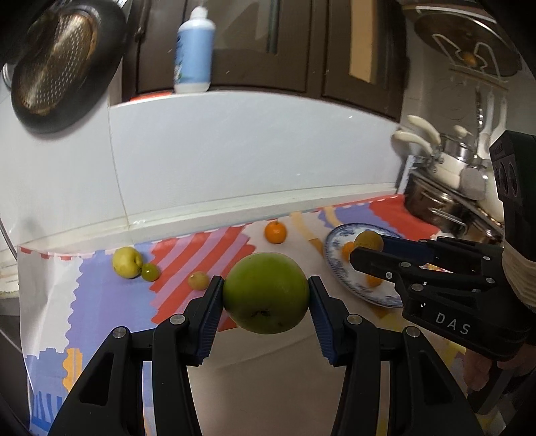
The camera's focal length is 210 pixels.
Someone ordered these by distance from the lens, farthest first: the orange at (x=274, y=230), then the green apple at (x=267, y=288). Is that correct or wrong?

Correct

If you ran a tape measure from the lens to each object, which of the green apple or the orange at (x=274, y=230) would give the larger reading?

The orange

